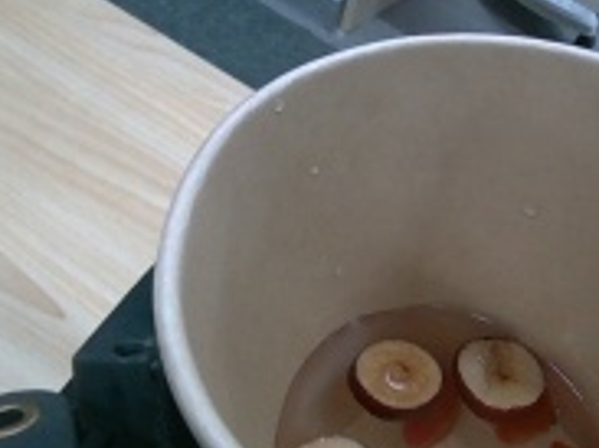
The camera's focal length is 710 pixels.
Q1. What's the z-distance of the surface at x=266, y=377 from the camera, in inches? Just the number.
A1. 4.2

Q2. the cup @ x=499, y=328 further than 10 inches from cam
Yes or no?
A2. No.

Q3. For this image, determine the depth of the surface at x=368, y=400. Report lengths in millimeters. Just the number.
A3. 117

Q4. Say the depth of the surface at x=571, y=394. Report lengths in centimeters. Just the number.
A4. 12.7

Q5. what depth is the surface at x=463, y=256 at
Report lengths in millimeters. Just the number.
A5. 130

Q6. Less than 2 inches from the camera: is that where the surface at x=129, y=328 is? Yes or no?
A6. No.

